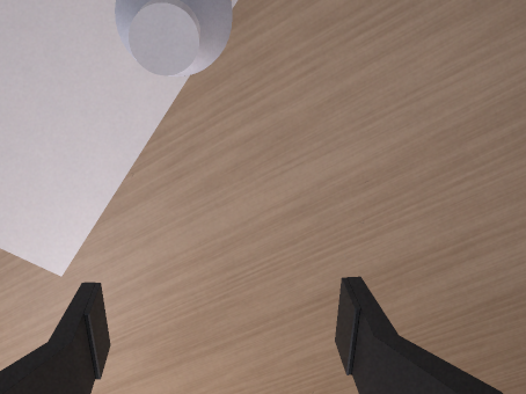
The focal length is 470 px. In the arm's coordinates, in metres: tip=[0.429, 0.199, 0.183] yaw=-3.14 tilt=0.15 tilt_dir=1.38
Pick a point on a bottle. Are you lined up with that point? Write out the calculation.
Bottle: at (174, 33)
Where the gripper would land: (224, 66)
Gap right in the picture ≈ -0.020 m
Gap up in the picture ≈ 0.058 m
Picture right, in the arm's axes = (cos(yaw), sin(yaw)) = (cos(-3.14), sin(-3.14)) = (-1.000, -0.002)
Picture up, in the arm's axes = (-sin(yaw), cos(yaw)) = (0.002, -1.000)
Move = gap right × picture right + gap up × picture up = -0.020 × (-1.000, -0.002) + 0.058 × (0.002, -1.000) = (0.020, -0.058) m
New position = tip + move = (0.429, 0.199) + (0.020, -0.058) = (0.449, 0.141) m
Length of the move = √(0.020² + (-0.058)²) = 0.061 m
Lined up (within 0.02 m)? 0.061 ≥ 0.02, so no
